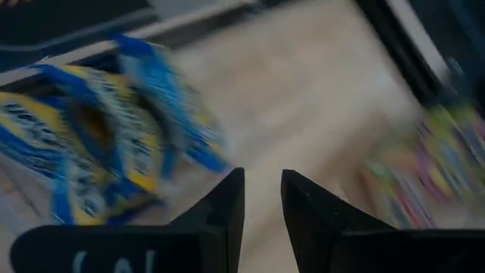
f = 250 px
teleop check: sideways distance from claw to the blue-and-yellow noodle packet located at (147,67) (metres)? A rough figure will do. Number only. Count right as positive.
-0.08

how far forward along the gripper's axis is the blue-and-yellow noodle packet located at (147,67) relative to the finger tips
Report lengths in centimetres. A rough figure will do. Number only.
9

